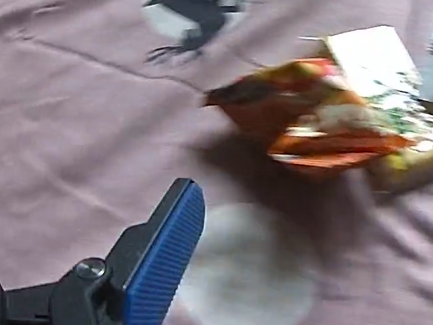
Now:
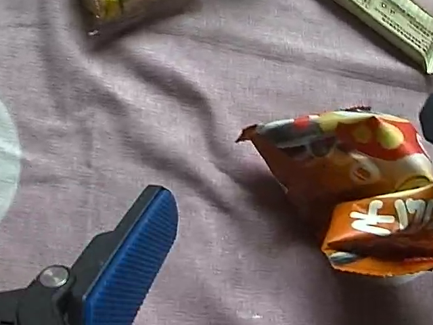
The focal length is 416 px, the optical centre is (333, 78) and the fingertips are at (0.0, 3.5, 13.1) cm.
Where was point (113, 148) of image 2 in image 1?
[395, 280]
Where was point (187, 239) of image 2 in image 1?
out of view
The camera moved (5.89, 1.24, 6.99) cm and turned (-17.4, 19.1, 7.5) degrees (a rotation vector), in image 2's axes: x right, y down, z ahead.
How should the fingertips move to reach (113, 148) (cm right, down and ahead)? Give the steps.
Match in image 1: (395, 280)
Lens distortion: too large to triangulate
Depth by eye ~ 14.7 cm
Right of the camera ~ -8.8 cm
Down from the camera ~ 2.8 cm
Offset = (right, down, depth) - fingertips = (-8.8, 2.8, 14.7) - (0.0, 3.5, 13.1) = (-8.8, -0.7, 1.6) cm
Between the fingers? no
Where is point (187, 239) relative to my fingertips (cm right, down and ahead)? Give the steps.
Match in image 1: out of view, so can't triangulate
Depth by eye ~ 14.5 cm
Right of the camera ~ -5.6 cm
Down from the camera ~ 6.2 cm
Offset = (right, down, depth) - fingertips = (-5.6, 6.2, 14.5) - (0.0, 3.5, 13.1) = (-5.6, 2.7, 1.4) cm
Between the fingers? no
